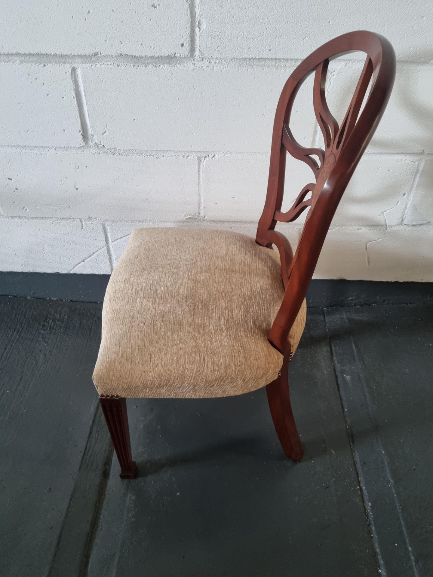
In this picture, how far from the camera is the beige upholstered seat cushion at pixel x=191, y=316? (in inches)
41.7 inches
